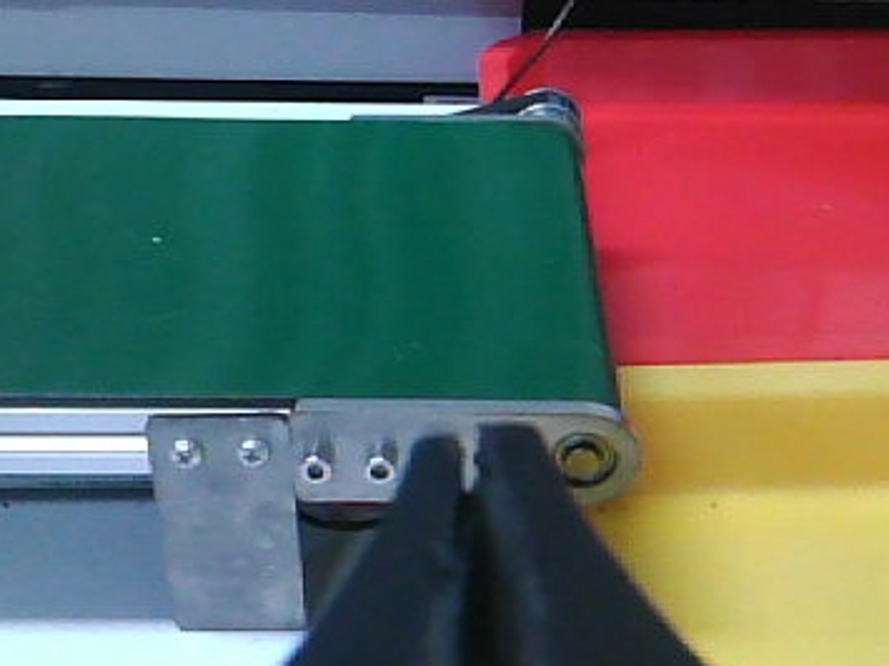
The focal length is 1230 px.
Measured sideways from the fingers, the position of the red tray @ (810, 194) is 13.9 cm right.
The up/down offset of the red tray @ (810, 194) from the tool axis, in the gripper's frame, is 11.2 cm down.
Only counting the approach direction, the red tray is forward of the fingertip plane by 38.9 cm.
